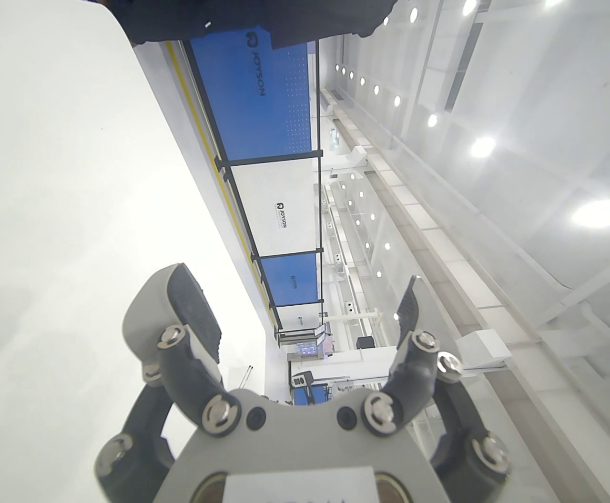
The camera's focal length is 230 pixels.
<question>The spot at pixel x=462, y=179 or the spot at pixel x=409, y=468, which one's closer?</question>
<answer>The spot at pixel x=409, y=468</answer>
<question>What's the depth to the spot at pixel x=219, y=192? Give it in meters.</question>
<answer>Approx. 2.25 m</answer>
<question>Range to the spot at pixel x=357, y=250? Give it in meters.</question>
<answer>Approx. 5.84 m</answer>
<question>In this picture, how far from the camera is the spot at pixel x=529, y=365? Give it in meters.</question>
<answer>Approx. 2.54 m</answer>
